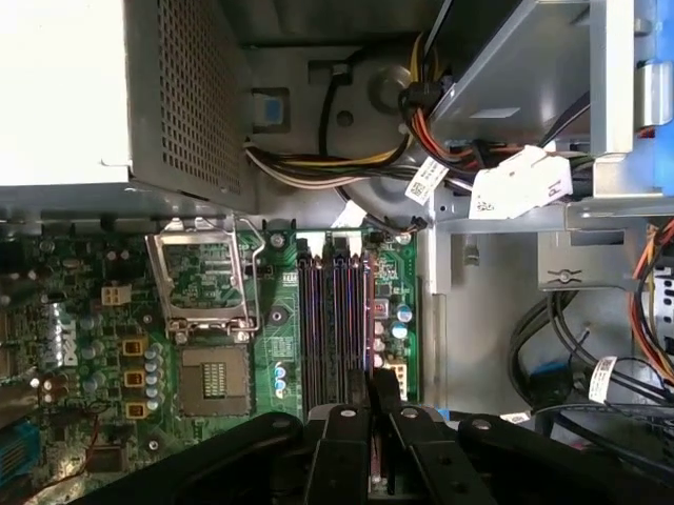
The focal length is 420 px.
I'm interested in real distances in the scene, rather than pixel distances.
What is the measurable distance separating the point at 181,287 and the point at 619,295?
26.6 centimetres

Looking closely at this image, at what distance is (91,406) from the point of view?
24.3cm

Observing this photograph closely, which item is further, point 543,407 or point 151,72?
point 543,407

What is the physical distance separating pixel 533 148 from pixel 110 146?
0.115 metres

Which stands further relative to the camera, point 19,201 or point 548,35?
point 19,201

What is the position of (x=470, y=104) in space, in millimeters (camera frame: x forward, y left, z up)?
(167, -53, 61)

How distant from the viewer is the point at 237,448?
3.65 inches

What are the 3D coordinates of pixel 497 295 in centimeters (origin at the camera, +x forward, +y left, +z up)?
(25.8, -9.9, -2.4)

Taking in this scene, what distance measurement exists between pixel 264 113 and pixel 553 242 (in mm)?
172

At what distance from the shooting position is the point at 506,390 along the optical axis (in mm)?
261

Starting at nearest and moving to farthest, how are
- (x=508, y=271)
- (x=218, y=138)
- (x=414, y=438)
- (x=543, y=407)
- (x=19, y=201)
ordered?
(x=414, y=438) < (x=19, y=201) < (x=218, y=138) < (x=543, y=407) < (x=508, y=271)

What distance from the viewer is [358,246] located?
8.96 inches

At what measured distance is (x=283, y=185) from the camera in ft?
0.809

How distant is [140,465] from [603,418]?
0.285 meters

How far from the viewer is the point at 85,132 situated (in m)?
0.094

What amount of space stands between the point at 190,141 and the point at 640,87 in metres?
0.124

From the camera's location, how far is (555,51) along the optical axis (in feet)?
0.388

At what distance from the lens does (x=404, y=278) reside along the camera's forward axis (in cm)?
24.1

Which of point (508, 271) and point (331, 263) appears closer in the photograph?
point (331, 263)

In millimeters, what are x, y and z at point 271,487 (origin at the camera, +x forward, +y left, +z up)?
(102, 16, -57)

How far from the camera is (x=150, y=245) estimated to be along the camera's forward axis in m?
0.215

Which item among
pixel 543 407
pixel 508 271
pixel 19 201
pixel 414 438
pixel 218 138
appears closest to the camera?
pixel 414 438

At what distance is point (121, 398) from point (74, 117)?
19.9cm
